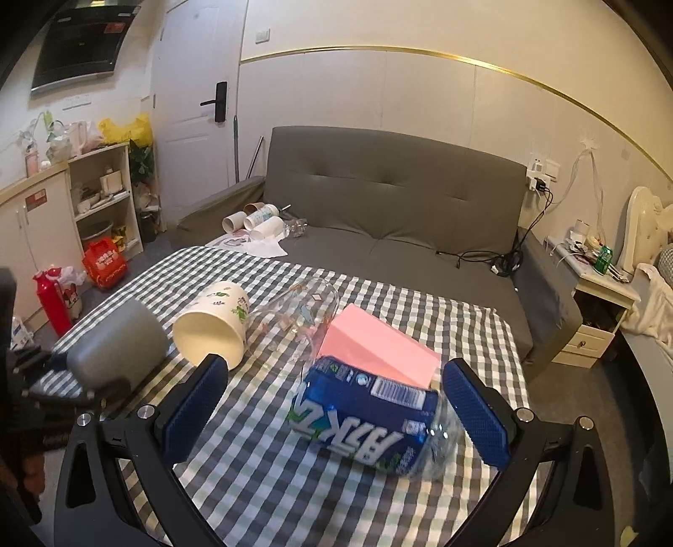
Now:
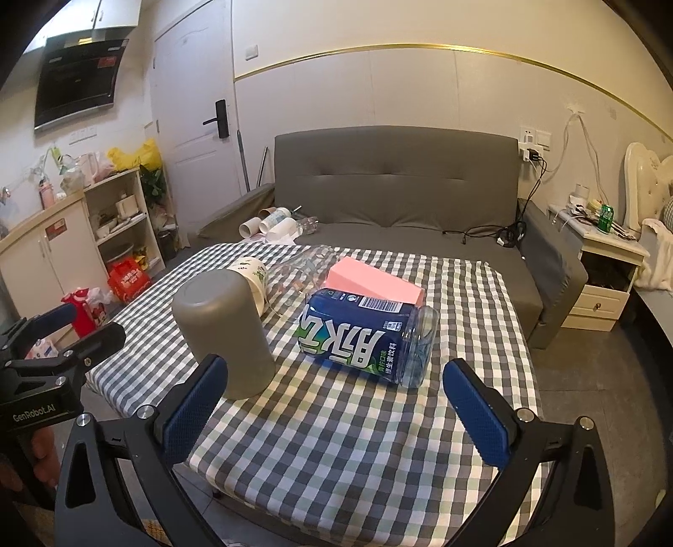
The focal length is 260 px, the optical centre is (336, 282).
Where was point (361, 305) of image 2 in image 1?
[374, 393]
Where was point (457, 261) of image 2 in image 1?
[465, 306]
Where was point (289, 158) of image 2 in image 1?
[284, 153]
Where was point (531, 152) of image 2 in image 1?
[538, 181]
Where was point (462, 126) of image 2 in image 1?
[471, 145]
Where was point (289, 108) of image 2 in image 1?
[292, 100]
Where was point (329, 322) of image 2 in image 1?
[332, 413]
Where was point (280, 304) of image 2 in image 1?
[262, 347]
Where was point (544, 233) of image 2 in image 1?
[543, 270]
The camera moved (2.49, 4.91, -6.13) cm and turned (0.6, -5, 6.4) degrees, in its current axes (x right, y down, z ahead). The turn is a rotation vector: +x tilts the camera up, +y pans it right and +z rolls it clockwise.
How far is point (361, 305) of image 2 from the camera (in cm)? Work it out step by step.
Same point in image 1: (374, 393)
Lens distortion: too large to triangulate
Estimated depth ≈ 21.1 cm
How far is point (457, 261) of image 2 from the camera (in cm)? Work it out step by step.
Same point in image 1: (465, 306)
Lens distortion: too large to triangulate
Estimated depth ≈ 38.0 cm
